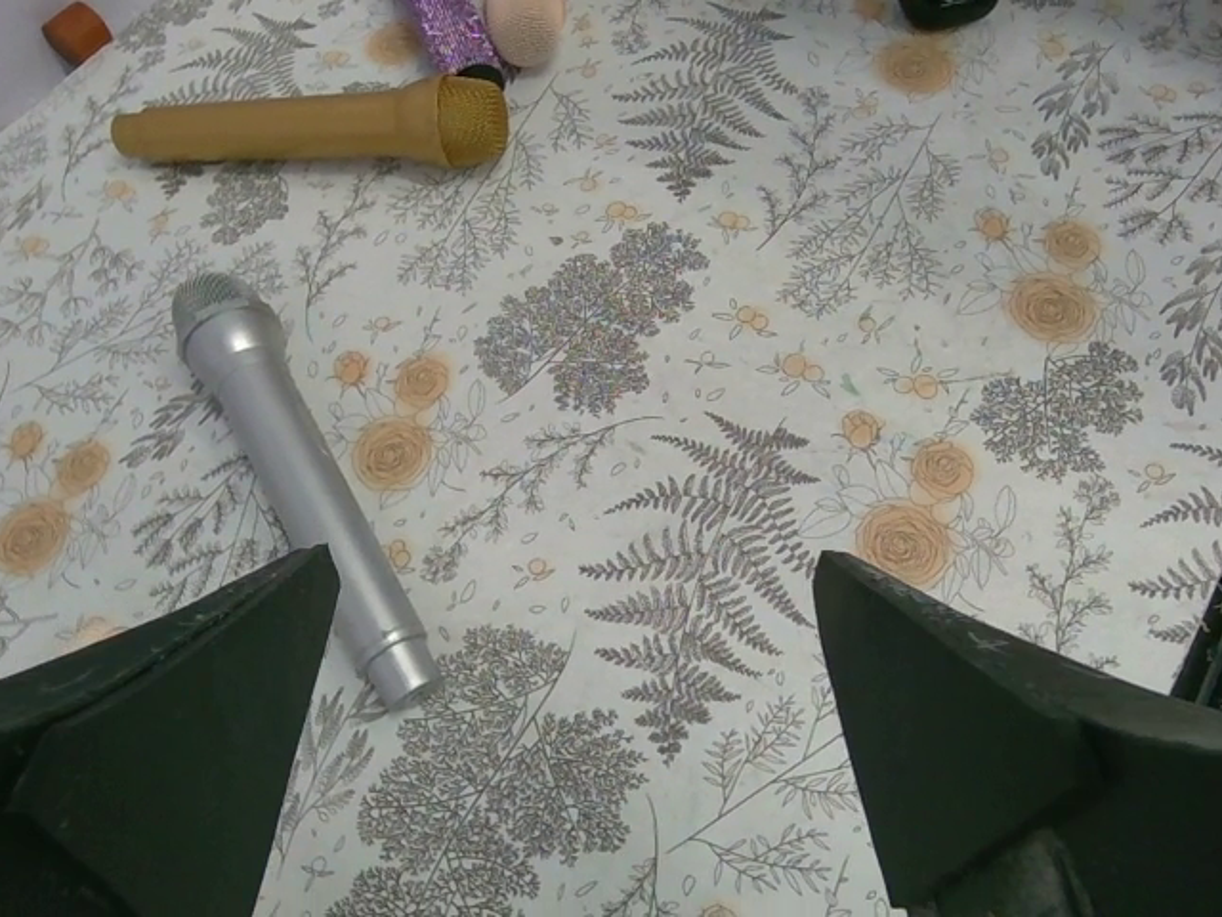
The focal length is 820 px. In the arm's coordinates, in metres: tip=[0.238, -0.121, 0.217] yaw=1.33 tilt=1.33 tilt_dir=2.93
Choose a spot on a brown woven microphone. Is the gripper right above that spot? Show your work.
Brown woven microphone: at (434, 123)
Going straight down, the gripper lands at: (630, 735)
Error right in the picture ≈ -0.094 m
Error up in the picture ≈ 0.300 m
Picture right, in the arm's axes = (cos(yaw), sin(yaw)) = (cos(1.33), sin(1.33)) = (0.238, 0.971)
Picture up, in the arm's axes = (-sin(yaw), cos(yaw)) = (-0.971, 0.238)
Move = error right × picture right + error up × picture up = -0.094 × (0.238, 0.971) + 0.300 × (-0.971, 0.238) = (-0.314, -0.020) m
Goal = tip + move = (0.238, -0.121) + (-0.314, -0.020) = (-0.076, -0.141) m
Length of the move = √((-0.314)² + (-0.020)²) = 0.315 m
Lined up (within 0.02 m)? 0.315 ≥ 0.02, so no
